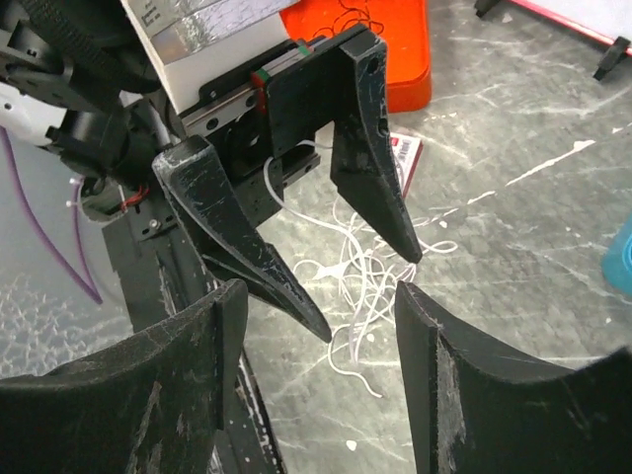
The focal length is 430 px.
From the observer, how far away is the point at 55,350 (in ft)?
1.811

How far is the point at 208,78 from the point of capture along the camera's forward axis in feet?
0.555

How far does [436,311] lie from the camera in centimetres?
10.8

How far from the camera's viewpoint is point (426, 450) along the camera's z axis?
98mm

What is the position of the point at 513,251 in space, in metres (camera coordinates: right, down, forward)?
(0.201, 0.015, 0.425)

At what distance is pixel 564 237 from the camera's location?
414 mm

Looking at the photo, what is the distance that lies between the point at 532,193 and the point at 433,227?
0.354 ft

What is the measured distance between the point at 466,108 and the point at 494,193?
10.5 centimetres

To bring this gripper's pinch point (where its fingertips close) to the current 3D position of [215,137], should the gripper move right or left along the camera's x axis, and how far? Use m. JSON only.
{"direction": "left", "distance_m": 0.045}

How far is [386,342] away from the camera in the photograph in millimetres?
440

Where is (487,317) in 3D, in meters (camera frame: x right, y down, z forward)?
(0.171, 0.080, 0.418)

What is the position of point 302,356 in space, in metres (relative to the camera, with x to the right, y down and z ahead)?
(-0.014, 0.128, 0.461)

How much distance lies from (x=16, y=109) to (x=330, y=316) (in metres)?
0.357

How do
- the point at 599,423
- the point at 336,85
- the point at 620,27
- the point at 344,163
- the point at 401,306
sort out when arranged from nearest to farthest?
the point at 599,423
the point at 401,306
the point at 336,85
the point at 344,163
the point at 620,27

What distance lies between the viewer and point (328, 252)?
0.481 metres

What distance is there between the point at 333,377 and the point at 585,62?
435 millimetres

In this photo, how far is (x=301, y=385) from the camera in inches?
17.88

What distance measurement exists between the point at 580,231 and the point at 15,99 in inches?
21.52

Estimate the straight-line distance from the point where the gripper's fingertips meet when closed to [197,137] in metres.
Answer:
0.074

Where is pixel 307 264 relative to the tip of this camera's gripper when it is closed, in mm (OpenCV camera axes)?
(-11, 13, 336)

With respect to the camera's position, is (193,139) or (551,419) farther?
(193,139)

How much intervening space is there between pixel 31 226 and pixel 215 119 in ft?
1.850

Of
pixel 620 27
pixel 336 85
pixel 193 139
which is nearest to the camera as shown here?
pixel 193 139

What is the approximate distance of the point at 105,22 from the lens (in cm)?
19.5

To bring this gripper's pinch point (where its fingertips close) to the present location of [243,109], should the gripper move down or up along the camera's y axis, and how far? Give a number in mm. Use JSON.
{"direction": "up", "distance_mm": 72}

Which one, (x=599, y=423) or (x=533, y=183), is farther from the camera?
(x=533, y=183)

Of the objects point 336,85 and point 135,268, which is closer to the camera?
point 336,85
